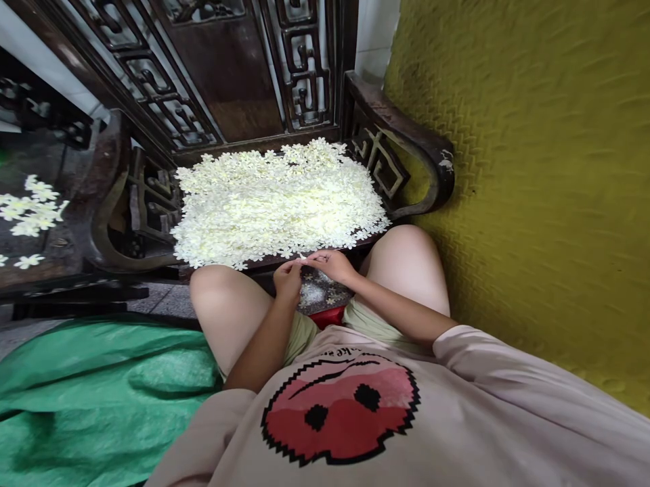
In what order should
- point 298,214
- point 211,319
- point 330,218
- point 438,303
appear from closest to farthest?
point 211,319 < point 438,303 < point 298,214 < point 330,218

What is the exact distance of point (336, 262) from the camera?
16.11 inches

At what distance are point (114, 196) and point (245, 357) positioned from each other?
0.44m

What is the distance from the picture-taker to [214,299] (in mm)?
374

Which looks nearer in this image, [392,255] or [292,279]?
[292,279]

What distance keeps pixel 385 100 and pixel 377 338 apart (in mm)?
652

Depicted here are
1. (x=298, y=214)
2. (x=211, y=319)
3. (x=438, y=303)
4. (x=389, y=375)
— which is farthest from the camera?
(x=298, y=214)

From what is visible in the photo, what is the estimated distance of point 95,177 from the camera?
0.38 m

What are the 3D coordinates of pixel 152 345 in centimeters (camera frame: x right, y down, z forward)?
(-44.7, 35.0, 53.2)

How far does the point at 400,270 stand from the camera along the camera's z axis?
437 mm

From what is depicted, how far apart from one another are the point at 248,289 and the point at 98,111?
705 mm

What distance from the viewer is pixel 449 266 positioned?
0.48 metres

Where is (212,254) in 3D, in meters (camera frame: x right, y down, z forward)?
(-0.279, 0.036, 0.515)

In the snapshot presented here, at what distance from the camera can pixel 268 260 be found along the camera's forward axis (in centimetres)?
55.0

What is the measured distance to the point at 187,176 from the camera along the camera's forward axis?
0.64 meters

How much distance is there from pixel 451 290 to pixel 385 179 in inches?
15.28

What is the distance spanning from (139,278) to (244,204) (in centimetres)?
63.0

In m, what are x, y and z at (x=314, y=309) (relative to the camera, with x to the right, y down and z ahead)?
(-0.044, 0.343, 0.832)

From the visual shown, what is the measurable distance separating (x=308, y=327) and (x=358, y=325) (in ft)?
0.33

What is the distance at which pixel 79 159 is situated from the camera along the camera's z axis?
44.0cm

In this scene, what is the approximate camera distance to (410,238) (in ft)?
1.45

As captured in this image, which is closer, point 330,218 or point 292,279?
point 292,279

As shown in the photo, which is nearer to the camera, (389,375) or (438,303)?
(389,375)
